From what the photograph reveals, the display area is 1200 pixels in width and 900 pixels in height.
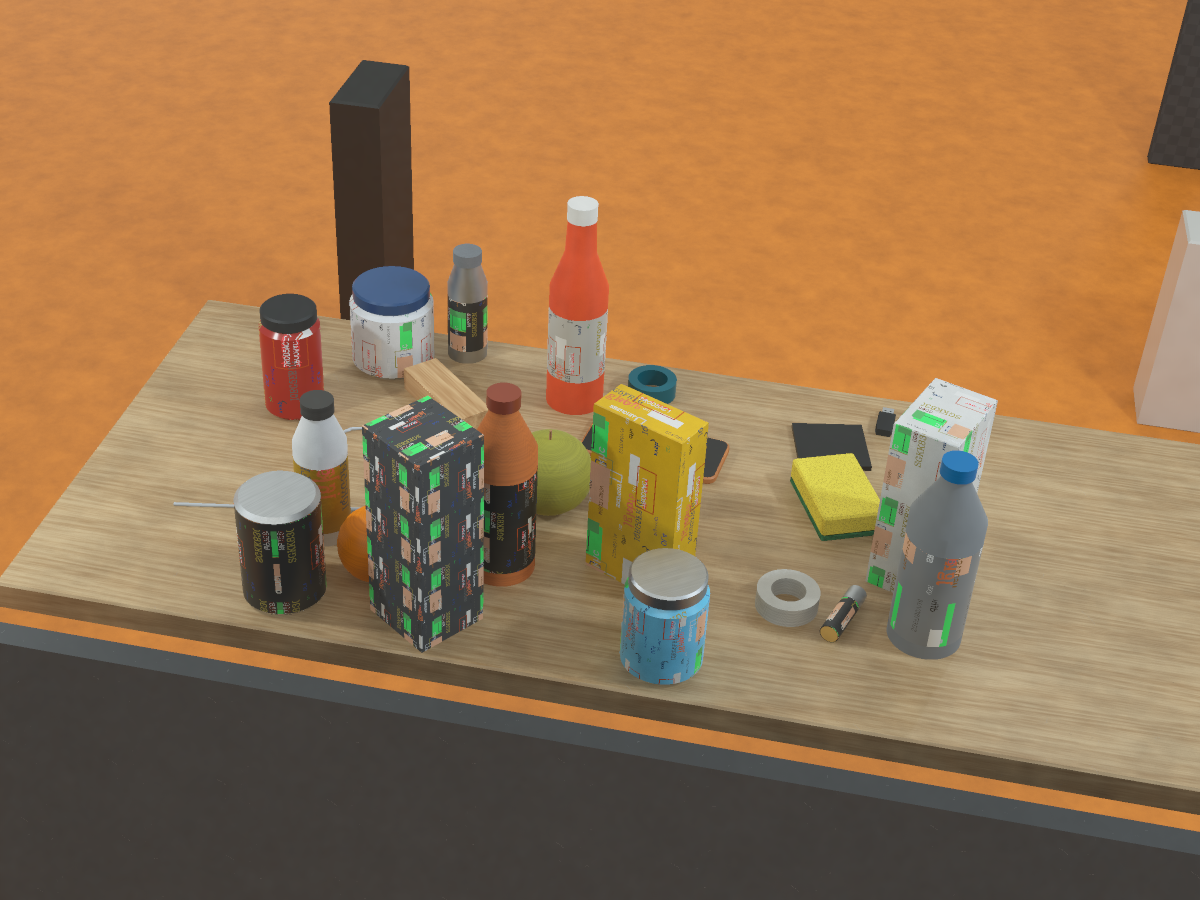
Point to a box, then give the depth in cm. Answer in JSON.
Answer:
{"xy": [642, 480], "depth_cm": 147.4}

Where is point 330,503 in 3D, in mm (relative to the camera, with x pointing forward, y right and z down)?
(1550, -246, 49)

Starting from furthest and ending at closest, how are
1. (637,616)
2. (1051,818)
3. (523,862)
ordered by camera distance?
1. (637,616)
2. (523,862)
3. (1051,818)

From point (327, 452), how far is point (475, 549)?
0.568 ft

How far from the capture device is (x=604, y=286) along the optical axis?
1697 mm

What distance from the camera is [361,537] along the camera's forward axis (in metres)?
1.50

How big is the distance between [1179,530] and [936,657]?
333mm

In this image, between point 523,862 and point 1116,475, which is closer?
point 523,862

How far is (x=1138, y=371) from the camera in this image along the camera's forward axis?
3.36 meters

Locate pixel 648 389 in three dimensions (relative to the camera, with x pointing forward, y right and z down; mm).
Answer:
(1778, 51, -63)

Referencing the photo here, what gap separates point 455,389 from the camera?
1.75 meters

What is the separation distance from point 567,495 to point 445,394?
222 mm

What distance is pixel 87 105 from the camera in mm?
4211

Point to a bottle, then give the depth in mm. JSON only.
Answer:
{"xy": [467, 306], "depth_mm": 1793}

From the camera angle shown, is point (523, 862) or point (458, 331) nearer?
point (523, 862)

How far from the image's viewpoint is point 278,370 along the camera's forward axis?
1.70m

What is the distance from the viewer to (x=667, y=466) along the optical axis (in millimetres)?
1447

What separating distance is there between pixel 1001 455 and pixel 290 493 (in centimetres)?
73.5

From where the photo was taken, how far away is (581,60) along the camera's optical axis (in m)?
4.57
